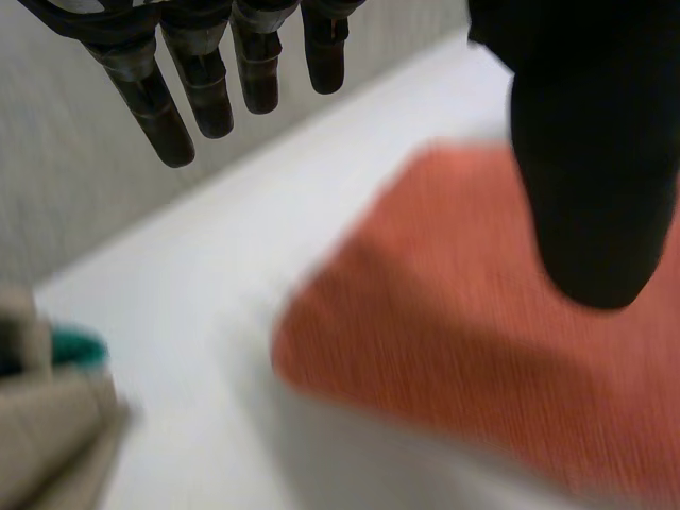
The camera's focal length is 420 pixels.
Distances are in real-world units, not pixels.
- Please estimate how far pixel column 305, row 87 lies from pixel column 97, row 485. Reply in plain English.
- The real-world distance between pixel column 305, row 87 and pixel column 97, row 485 is approximately 0.642 metres.
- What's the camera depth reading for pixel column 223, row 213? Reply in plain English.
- Seen from the camera, pixel column 223, row 213 lies at a depth of 0.516 metres.
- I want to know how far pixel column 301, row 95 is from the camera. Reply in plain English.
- The distance between the lens and pixel column 301, row 95 is 0.712 metres.
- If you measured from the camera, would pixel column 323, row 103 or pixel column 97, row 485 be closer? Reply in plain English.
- Between pixel column 323, row 103 and pixel column 97, row 485, the one closer to the camera is pixel column 97, row 485.
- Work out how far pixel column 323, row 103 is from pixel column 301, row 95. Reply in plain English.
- The segment joining pixel column 323, row 103 and pixel column 301, row 95 has a length of 0.045 metres.
